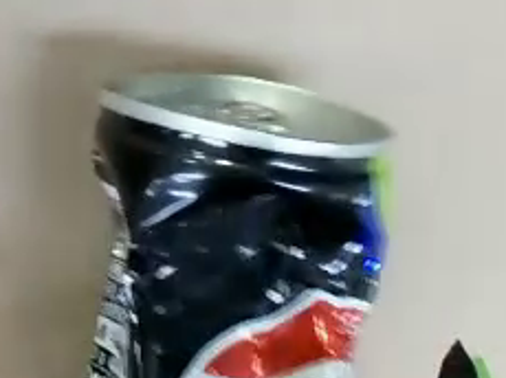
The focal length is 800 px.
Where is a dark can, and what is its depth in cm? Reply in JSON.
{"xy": [243, 181], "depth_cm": 11.9}
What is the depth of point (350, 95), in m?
0.171
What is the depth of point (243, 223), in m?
0.121
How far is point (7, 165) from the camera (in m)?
0.152
